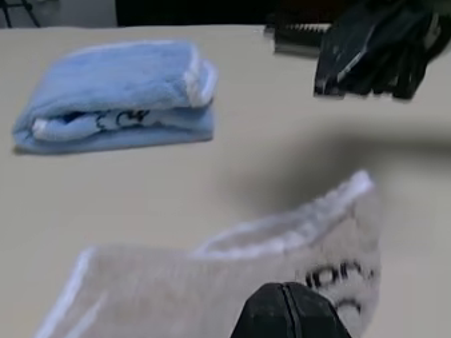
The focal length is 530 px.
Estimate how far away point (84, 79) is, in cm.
42.2
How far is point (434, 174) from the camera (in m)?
0.37
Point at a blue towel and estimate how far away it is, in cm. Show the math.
Position in the image: (120, 95)
Opposite edges: (28, 103), (214, 88)
Size in the image = √((214 − 28)² + (103 − 88)²) = 187 px
Real size ≈ 14.6 cm
Distance = focal length × real size ÷ size in the image = 530 × 14.6 ÷ 187 = 41.4 cm
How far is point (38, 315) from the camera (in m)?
0.27
